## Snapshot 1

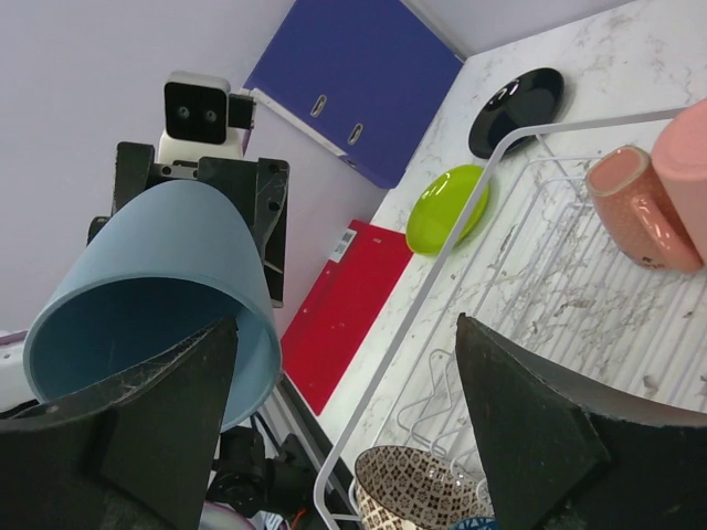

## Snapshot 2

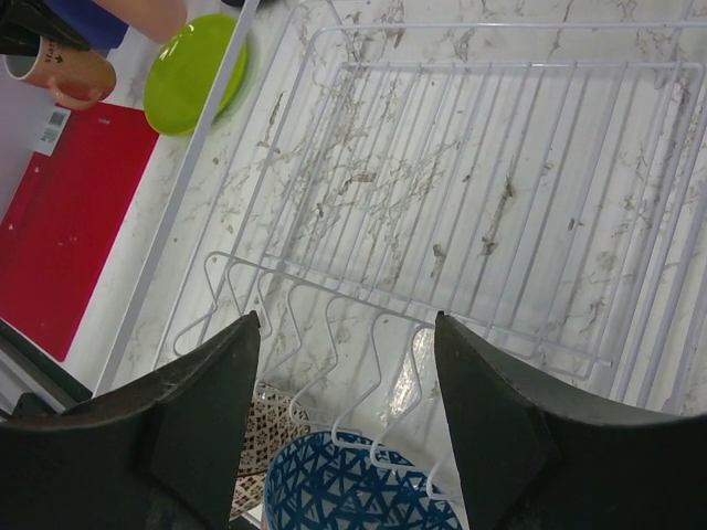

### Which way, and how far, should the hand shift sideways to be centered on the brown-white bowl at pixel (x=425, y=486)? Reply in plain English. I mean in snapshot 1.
Looks like 2.8 inches right.

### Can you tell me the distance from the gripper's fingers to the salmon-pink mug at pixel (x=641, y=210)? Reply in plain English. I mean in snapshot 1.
Something like 10.4 inches.

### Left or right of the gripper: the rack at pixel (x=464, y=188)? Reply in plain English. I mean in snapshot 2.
It's right for the rack at pixel (x=464, y=188).

